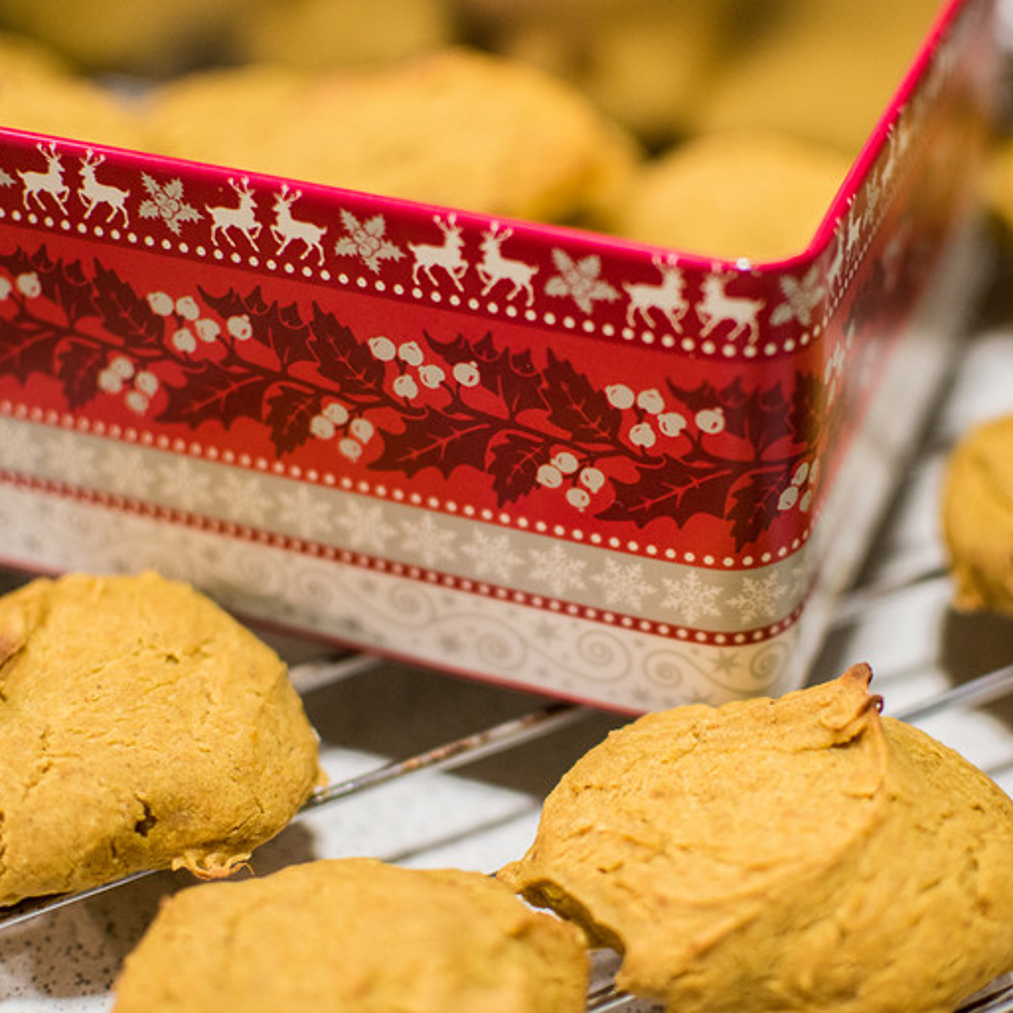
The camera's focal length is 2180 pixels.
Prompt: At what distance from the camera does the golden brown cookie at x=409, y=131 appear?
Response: approx. 32 cm

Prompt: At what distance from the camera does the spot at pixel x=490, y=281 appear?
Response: approx. 25 cm

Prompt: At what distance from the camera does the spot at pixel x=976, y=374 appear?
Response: approx. 36 cm

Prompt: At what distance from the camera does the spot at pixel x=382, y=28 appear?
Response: approx. 35 cm

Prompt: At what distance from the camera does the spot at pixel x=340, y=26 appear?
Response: approx. 35 cm

